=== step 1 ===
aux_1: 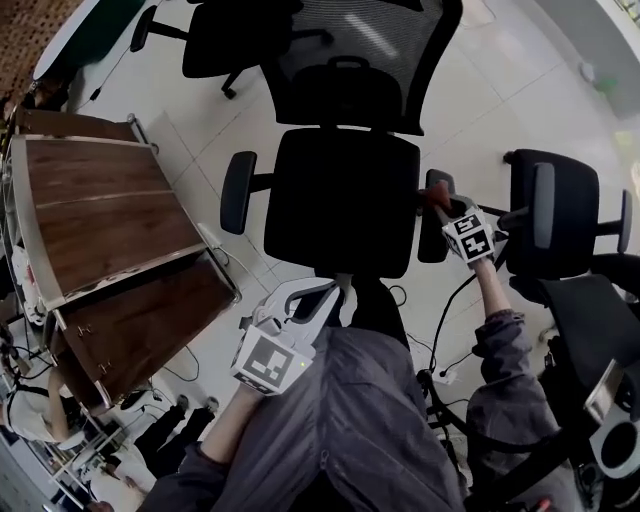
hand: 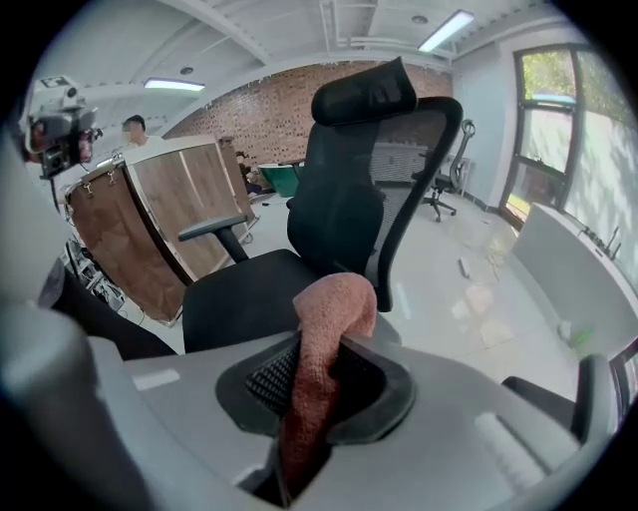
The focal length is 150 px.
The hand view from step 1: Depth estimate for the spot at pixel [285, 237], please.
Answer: 156.0 cm
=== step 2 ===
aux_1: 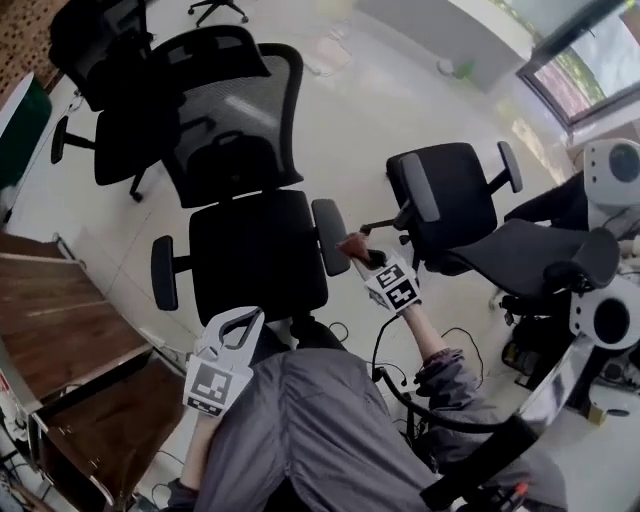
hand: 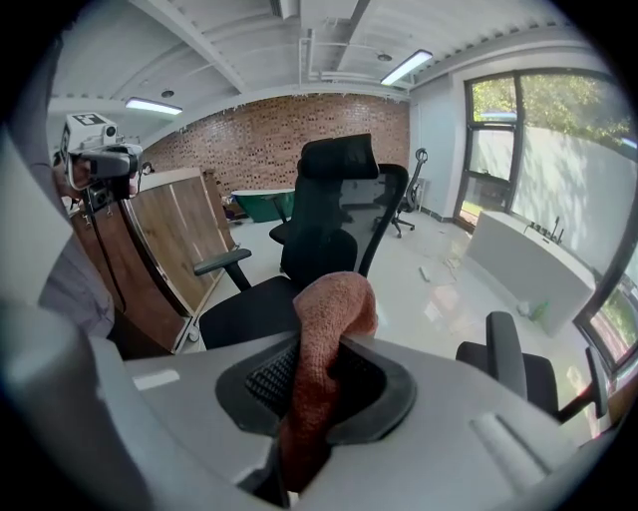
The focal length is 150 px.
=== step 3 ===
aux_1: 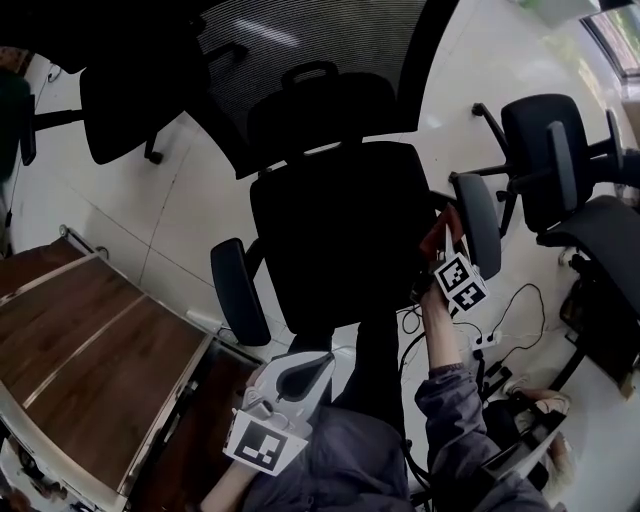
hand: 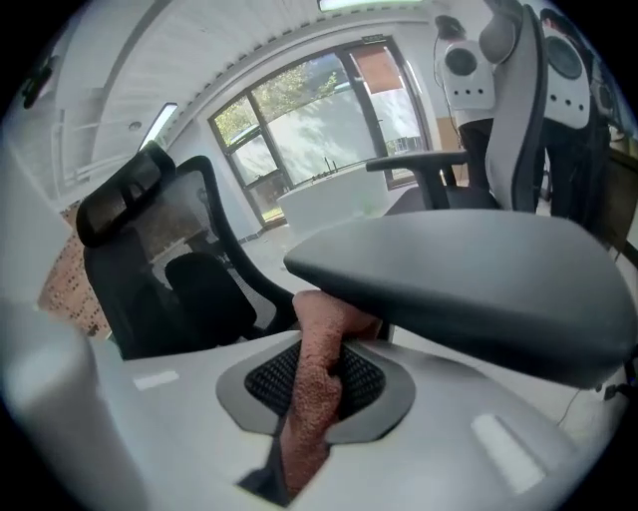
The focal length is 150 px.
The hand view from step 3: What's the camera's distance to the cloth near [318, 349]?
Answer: 8.1 cm
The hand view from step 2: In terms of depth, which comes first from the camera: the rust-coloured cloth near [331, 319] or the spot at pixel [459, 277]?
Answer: the rust-coloured cloth near [331, 319]
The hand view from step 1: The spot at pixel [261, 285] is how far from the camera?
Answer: 45.9 cm
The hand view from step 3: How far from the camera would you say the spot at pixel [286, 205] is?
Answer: 203.5 cm
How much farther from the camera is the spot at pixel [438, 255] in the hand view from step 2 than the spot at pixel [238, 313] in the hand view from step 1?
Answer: 112.2 cm
